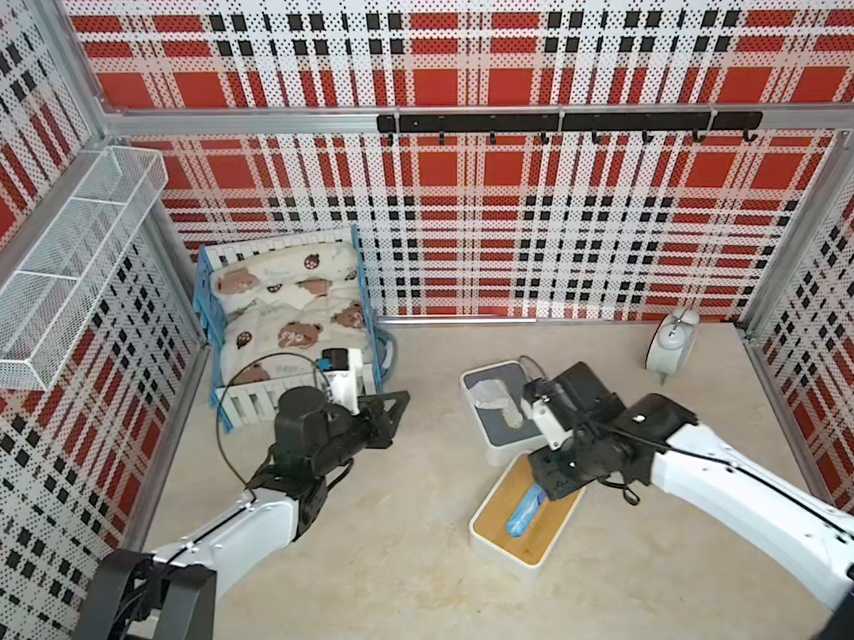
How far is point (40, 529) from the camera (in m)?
0.796
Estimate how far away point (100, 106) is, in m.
0.879
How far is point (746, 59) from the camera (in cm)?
86.6
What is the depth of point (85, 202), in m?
0.807
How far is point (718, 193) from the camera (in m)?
1.049
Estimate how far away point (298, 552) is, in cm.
91.5
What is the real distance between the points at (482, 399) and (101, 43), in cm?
78.4
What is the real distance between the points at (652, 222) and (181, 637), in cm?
101.4
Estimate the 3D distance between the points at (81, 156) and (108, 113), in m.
0.081
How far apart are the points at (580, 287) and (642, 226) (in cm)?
18.5
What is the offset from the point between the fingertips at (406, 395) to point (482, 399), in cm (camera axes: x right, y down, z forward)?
12.0, 1.1, 15.0
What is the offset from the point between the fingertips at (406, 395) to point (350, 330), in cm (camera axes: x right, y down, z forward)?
-12.6, -11.6, 24.3
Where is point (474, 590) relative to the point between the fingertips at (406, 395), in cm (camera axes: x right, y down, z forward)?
10.3, 30.0, 2.9
